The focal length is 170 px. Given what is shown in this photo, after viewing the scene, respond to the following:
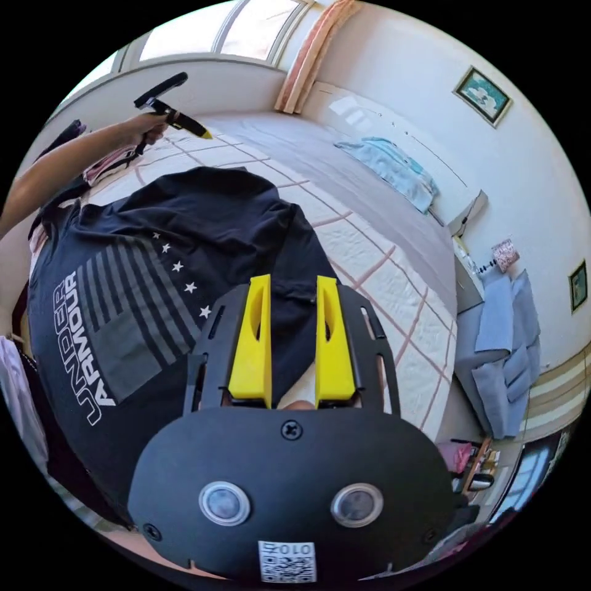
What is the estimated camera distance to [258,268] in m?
0.286

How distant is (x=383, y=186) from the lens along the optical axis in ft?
2.584

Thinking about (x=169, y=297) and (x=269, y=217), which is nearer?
(x=169, y=297)

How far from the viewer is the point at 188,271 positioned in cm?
24.8

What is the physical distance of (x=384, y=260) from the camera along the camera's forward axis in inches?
17.02

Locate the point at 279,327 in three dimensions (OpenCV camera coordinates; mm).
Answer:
(-25, 41, 258)

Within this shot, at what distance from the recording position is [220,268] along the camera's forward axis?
0.269 metres

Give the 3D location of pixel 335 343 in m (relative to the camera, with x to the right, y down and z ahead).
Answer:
(0.018, 0.020, 0.076)

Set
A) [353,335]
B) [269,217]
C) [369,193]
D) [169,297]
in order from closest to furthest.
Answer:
[353,335] < [169,297] < [269,217] < [369,193]

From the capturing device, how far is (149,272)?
22.2 centimetres

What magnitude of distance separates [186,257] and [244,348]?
0.861ft

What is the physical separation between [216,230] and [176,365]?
24.6 centimetres

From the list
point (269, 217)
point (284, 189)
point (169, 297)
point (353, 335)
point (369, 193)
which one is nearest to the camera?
point (353, 335)

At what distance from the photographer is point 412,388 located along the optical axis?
291 mm

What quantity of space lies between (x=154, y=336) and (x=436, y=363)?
603mm

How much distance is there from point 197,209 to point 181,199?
0.190ft

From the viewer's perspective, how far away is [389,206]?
65.3cm

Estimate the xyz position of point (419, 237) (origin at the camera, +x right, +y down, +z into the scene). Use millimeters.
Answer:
(553, -282, 623)

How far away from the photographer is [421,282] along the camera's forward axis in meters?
0.461

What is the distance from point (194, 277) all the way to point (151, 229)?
153 millimetres

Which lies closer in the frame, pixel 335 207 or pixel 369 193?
pixel 335 207

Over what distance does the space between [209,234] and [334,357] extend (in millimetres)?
316

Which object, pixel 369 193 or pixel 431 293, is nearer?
pixel 431 293
